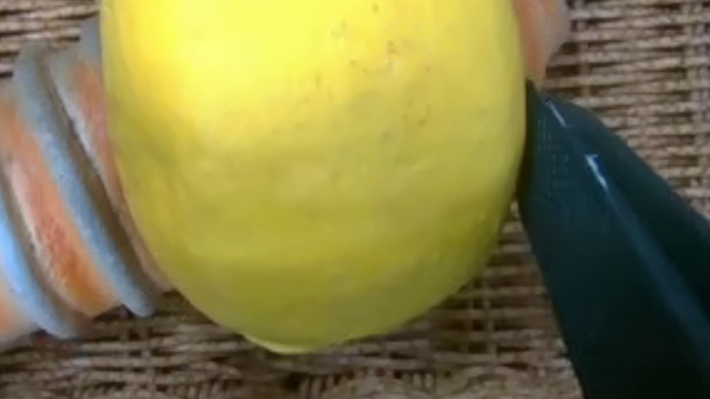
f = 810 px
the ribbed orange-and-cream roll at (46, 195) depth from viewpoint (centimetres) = 15.0
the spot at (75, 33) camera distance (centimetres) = 19.2
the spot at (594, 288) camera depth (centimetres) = 10.9
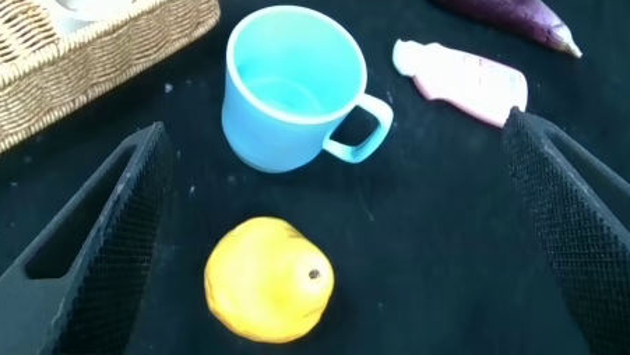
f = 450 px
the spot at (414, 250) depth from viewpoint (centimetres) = 33.0
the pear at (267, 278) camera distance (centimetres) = 23.2
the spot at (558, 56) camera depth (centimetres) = 45.0
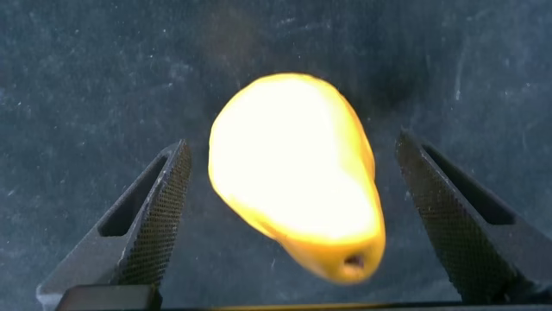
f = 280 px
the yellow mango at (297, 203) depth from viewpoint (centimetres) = 7.8
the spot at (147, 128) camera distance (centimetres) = 14.1
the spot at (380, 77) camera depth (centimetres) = 14.0
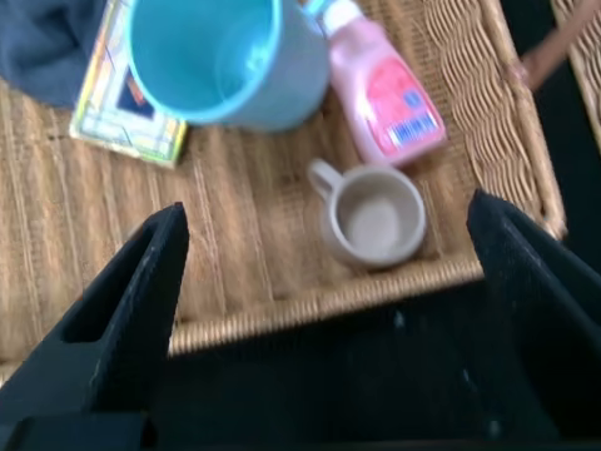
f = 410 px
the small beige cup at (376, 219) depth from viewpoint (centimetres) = 23.9
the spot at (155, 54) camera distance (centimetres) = 19.0
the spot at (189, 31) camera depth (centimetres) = 20.2
